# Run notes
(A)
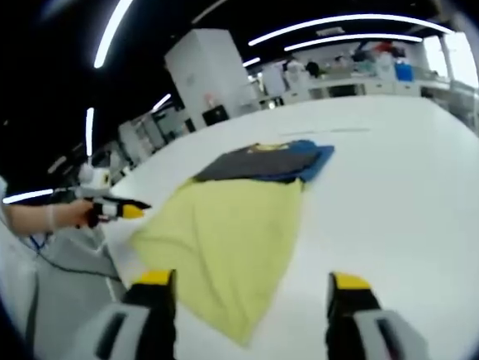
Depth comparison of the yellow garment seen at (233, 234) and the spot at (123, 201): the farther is the spot at (123, 201).
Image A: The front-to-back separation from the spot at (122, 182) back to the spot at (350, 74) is 1548mm.
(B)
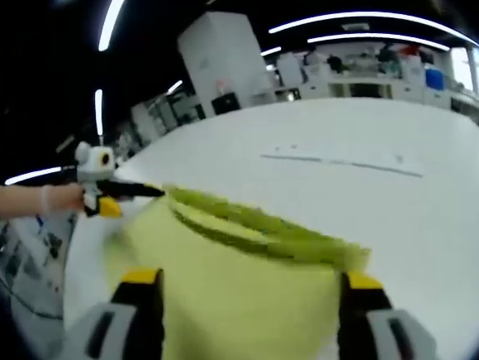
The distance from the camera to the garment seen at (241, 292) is 122mm.
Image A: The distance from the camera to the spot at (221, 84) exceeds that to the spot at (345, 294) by 2600mm.
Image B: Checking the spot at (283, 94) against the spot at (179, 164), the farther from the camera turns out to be the spot at (283, 94).
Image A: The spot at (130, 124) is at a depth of 5014mm.
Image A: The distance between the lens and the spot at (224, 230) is 250mm.
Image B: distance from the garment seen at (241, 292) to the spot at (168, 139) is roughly 1316mm
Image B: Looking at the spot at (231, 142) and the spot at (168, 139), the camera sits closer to the spot at (231, 142).
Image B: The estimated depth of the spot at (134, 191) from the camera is 316mm.
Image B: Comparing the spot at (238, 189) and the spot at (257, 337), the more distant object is the spot at (238, 189).
